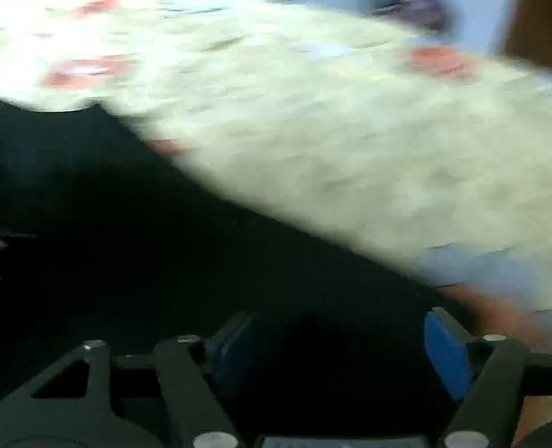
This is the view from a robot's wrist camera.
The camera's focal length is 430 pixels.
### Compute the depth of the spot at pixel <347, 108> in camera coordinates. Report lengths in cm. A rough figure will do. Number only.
33

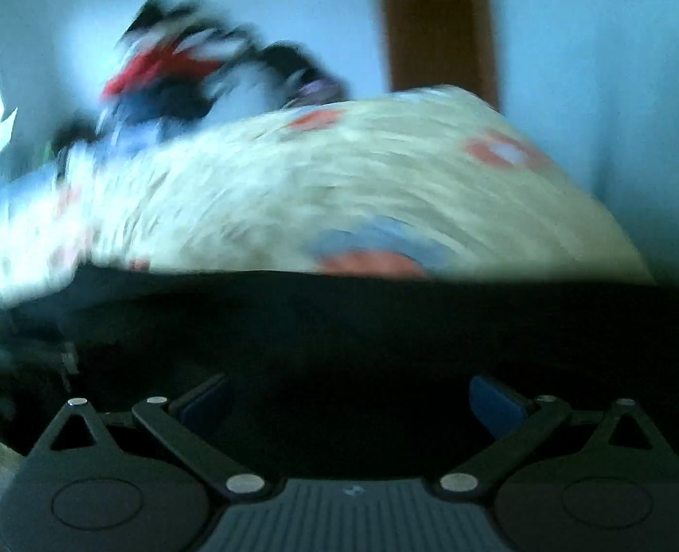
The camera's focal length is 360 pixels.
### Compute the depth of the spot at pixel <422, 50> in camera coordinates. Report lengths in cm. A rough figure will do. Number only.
210

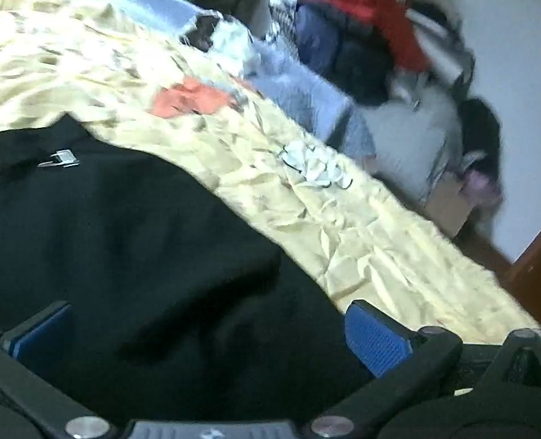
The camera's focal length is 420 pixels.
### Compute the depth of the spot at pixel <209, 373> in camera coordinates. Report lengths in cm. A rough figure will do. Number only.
23

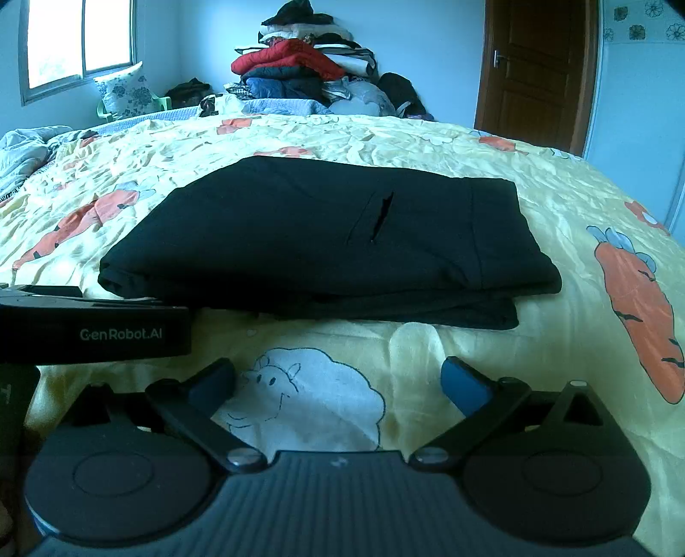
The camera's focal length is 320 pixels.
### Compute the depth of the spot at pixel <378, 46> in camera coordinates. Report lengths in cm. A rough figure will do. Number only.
200

